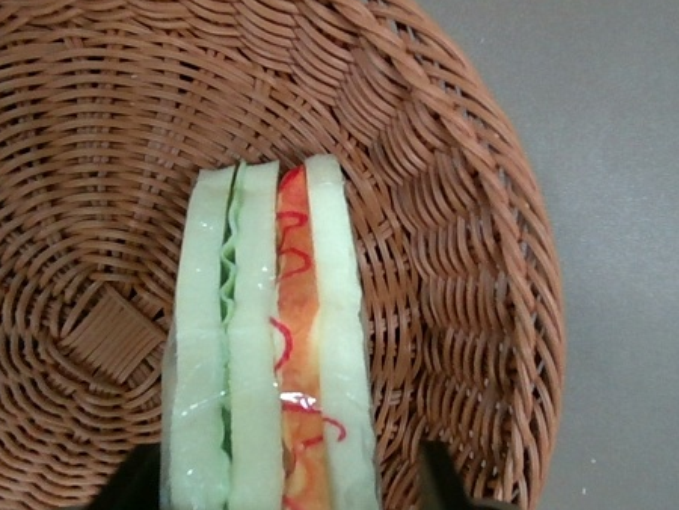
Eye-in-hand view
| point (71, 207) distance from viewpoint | 207 mm |
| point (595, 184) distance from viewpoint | 221 mm |
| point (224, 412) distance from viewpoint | 143 mm |
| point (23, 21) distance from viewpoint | 192 mm |
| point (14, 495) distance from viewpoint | 227 mm |
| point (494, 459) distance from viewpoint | 187 mm |
